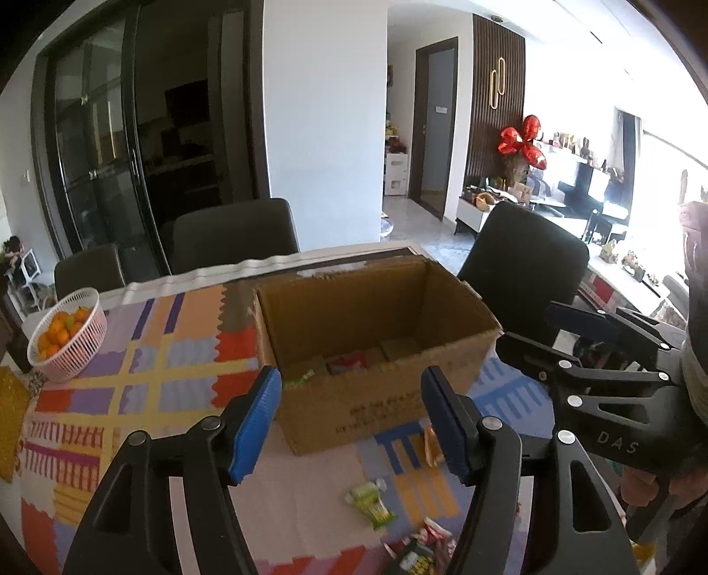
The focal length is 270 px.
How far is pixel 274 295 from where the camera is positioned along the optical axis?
0.306m

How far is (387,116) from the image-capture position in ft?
11.049

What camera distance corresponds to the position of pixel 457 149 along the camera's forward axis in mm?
2185

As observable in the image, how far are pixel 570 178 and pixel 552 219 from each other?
101.8 centimetres

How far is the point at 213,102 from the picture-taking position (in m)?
1.054

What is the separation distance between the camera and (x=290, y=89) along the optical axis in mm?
945

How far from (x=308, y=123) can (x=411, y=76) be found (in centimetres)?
264.1

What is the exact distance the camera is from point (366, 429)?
27.9cm

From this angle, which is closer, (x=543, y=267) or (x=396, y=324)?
(x=396, y=324)

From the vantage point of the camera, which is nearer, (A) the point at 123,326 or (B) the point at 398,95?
(A) the point at 123,326

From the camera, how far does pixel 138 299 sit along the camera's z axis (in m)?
0.519

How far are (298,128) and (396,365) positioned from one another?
1.258 meters

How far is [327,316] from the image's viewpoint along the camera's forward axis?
0.348 meters

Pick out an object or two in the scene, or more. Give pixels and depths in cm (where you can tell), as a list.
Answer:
- open cardboard box (376, 407): 24.9 cm
- red packet (350, 361): 38.3 cm
- green packet (302, 380)

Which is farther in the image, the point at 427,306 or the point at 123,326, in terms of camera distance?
the point at 123,326

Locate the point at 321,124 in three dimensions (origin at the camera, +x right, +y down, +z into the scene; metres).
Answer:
(-0.140, -0.839, 1.098)

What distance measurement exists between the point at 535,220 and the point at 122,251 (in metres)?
2.114

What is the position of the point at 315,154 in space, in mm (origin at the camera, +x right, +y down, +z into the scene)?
(-174, -714, 1185)
